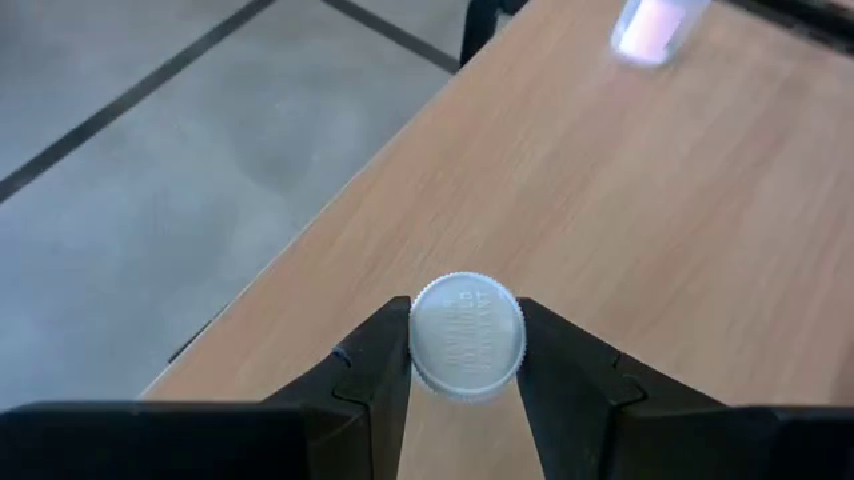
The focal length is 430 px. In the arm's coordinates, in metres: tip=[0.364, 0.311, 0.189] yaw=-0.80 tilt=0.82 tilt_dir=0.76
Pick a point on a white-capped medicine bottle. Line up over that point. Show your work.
White-capped medicine bottle: at (467, 338)
Spot straight below the gripper: (469, 318)
Error right in the picture ≈ -0.003 m
Error up in the picture ≈ -0.009 m
Picture right, in the arm's axes = (cos(yaw), sin(yaw)) = (cos(-0.80), sin(-0.80)) = (0.697, -0.717)
Picture up, in the arm's axes = (-sin(yaw), cos(yaw)) = (0.717, 0.697)
Move = error right * picture right + error up * picture up = -0.003 * (0.697, -0.717) + (-0.009) * (0.717, 0.697) = (-0.009, -0.004) m
Goal = tip + move = (0.364, 0.311) + (-0.009, -0.004) = (0.355, 0.307) m
Distance to move = sqrt((-0.009)^2 + (-0.004)^2) = 0.010 m
Already lined up (within 0.02 m)? 0.010 < 0.02, so yes
